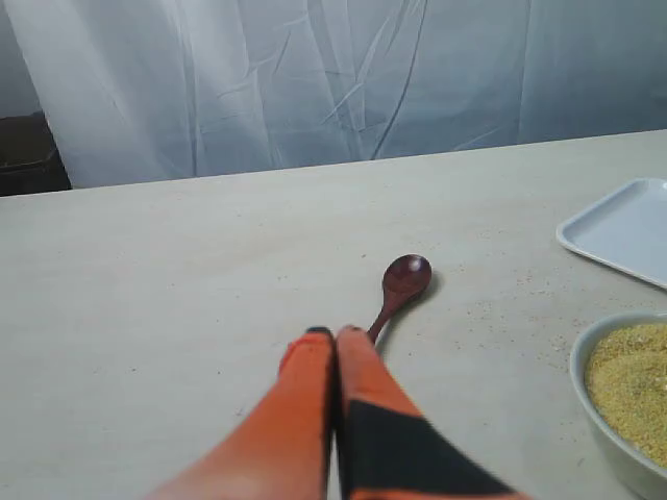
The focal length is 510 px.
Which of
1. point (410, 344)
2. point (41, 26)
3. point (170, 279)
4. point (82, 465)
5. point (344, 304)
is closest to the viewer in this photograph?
point (82, 465)

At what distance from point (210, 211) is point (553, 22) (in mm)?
550

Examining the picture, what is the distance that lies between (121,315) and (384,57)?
20.37 inches

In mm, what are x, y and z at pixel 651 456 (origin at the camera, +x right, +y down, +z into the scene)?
(150, 108, 242)

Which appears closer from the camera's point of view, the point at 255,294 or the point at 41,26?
the point at 255,294

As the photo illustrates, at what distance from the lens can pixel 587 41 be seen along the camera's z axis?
750mm

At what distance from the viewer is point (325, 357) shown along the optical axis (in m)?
0.098

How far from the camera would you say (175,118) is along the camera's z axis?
758 millimetres

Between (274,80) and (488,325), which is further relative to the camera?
(274,80)

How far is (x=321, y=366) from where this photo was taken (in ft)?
0.313

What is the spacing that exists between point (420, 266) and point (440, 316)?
0.048 m

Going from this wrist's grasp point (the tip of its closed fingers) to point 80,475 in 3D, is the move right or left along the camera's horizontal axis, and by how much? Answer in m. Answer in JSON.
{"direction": "left", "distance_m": 0.153}

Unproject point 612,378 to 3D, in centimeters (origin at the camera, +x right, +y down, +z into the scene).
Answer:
(15.4, 8.4, 28.5)

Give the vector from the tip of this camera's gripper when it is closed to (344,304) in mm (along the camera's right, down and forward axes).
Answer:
(9, 34, 313)

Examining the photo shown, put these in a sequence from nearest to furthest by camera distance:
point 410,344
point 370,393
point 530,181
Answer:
point 370,393, point 410,344, point 530,181

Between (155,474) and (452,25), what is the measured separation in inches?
26.33

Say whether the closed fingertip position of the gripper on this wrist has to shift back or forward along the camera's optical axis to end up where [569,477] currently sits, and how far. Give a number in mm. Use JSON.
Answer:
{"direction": "forward", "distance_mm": 167}

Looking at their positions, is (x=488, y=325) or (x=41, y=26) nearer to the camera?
(x=488, y=325)

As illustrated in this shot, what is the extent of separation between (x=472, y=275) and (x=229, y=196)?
31.5cm

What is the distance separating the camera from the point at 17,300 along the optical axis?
475mm

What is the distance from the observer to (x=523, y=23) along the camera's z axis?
28.96 inches

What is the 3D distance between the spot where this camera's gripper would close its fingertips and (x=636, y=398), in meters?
0.228

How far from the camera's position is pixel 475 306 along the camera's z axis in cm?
41.7

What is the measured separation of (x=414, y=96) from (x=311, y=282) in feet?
1.415

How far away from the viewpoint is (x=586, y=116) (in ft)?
2.638

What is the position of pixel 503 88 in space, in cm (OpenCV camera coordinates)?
(26.0, -21.0, 77.9)

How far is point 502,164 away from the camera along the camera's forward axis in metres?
0.648
